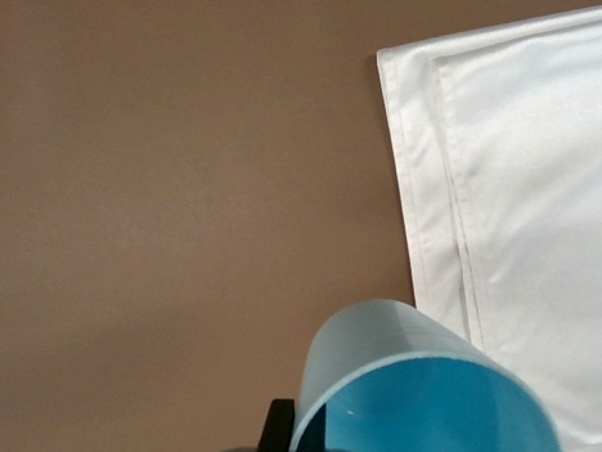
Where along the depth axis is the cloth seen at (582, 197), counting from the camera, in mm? 407 millimeters
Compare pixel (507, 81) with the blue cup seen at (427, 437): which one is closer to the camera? the blue cup seen at (427, 437)
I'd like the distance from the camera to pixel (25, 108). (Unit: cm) 43.5 centimeters
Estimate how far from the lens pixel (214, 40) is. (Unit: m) 0.423 meters
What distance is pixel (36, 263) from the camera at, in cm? 43.9 centimeters
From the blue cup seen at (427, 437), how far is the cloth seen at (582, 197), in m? 0.304 meters
